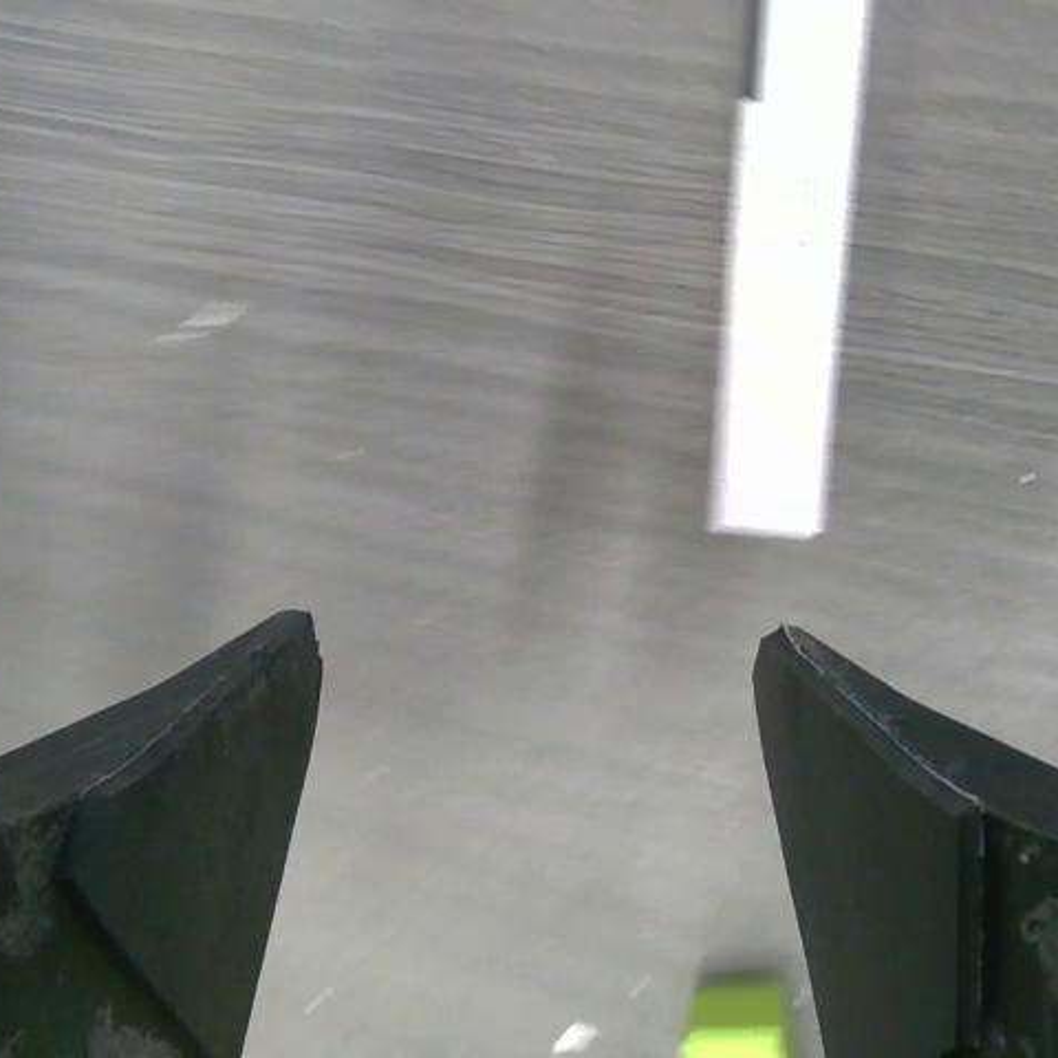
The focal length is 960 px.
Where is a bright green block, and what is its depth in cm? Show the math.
Position in the image: (739, 1008)
Edges: (691, 1019), (787, 1019)
Apparent size = 787 − 691 = 96 px
Real size ≈ 2.5 cm
Depth = focal length × real size / apparent size = 960 × 2.5 / 96 = 25.0 cm
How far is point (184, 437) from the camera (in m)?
0.290
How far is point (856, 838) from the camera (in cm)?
10.0
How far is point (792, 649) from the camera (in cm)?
12.9
